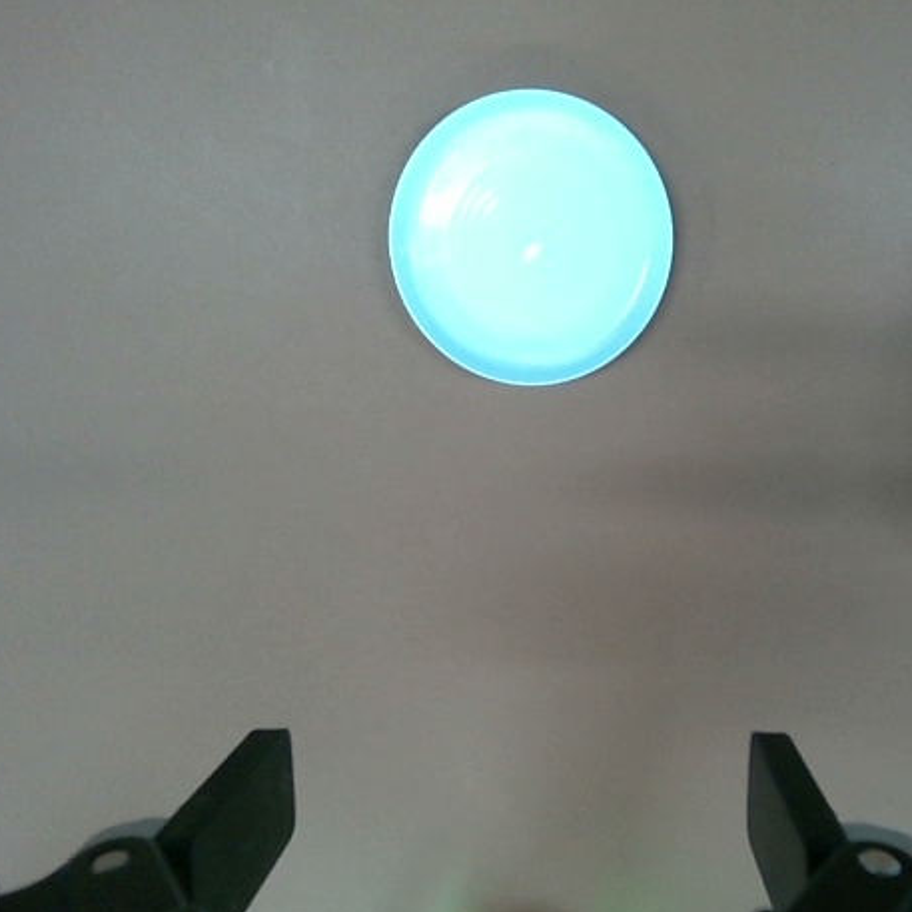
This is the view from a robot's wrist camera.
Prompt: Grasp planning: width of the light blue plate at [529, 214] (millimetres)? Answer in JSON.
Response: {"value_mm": 185}

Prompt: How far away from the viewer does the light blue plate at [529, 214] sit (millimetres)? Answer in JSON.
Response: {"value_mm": 509}

